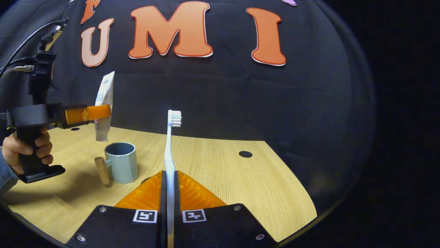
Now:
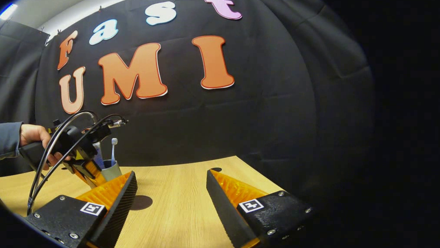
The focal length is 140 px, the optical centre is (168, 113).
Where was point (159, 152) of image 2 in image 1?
[187, 121]
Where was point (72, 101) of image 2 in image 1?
[94, 53]
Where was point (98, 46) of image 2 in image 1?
[132, 0]
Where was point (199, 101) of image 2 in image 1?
[245, 73]
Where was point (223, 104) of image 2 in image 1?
[269, 83]
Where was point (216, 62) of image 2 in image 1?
[271, 37]
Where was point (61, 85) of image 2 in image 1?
[83, 37]
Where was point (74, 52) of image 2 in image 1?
[102, 6]
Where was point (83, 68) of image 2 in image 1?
[111, 19]
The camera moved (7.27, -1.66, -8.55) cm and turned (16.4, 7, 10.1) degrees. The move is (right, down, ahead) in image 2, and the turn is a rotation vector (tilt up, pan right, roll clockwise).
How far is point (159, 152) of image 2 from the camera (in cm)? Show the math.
In image 1: (187, 121)
Lens distortion: too large to triangulate
Depth by eye ≈ 65.3 cm
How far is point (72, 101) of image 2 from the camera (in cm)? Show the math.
In image 1: (94, 53)
Lens distortion: too large to triangulate
Depth by eye ≈ 75.2 cm
